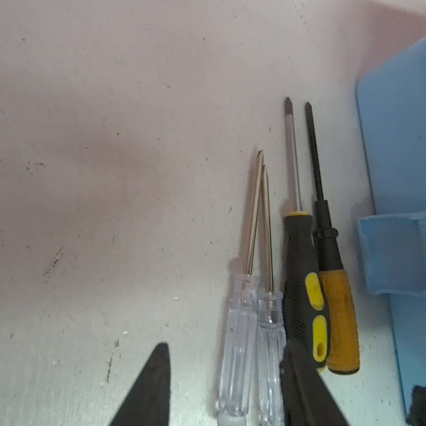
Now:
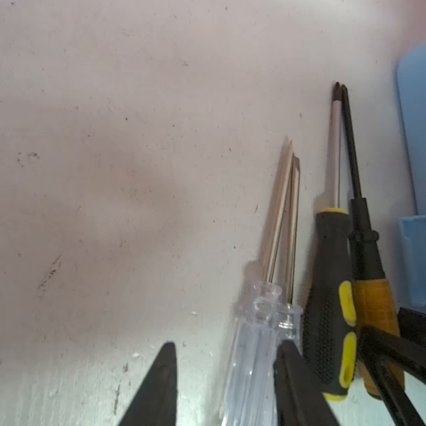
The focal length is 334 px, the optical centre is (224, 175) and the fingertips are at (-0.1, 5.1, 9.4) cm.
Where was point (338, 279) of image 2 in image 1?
[305, 272]
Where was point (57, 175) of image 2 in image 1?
[60, 181]
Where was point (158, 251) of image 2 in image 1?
[145, 245]
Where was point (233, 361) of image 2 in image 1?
[225, 343]
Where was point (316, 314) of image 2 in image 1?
[290, 302]
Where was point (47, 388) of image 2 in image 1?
[51, 358]
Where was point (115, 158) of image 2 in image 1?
[109, 166]
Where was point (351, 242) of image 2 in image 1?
[314, 238]
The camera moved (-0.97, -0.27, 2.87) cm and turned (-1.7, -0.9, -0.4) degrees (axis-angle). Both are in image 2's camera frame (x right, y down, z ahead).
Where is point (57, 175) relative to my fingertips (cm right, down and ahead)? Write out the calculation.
Same point in image 1: (60, 181)
Lens distortion: small
With the camera's turn undone = (60, 181) rotated by (1.7, 0.9, 0.4) degrees = (66, 170)
Disparity in x = 66 - 57 = 9 px, too small to triangulate
Depth ≈ 13.7 cm
Right of the camera = (x - centre x) · depth / focal length = (57 - 224) · 13.7 / 334 = -6.9 cm
Down from the camera = (y - centre y) · depth / focal length = (175 - 175) · 13.7 / 334 = 0.0 cm
Offset = (right, down, depth) - fingertips = (-6.9, 0.0, 13.7) - (-0.1, 5.1, 9.4) = (-6.8, -5.1, 4.3) cm
Is that point where the fingertips would close? no
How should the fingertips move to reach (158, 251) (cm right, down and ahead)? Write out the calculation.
Same point in image 1: (145, 245)
Lens distortion: small
With the camera's turn undone = (145, 245) rotated by (1.7, 0.9, 0.4) degrees = (151, 234)
Disparity in y = 234 - 251 = -17 px
Pixels from centre = 234 - 175 = 59 px
Depth = (focal length · move down - pixels from centre · move ahead) / disparity = (334 · (-0.27) - 59 · 2.87) / (-17) = (-90.18 - 169.33) / (-17) = -259.51 / (-17) = 15.3 cm
Right of the camera ≈ -3.0 cm
Down from the camera ≈ 3.3 cm
Offset = (right, down, depth) - fingertips = (-3.0, 3.3, 15.3) - (-0.1, 5.1, 9.4) = (-2.9, -1.8, 5.9) cm
Is that point where the fingertips would close? no
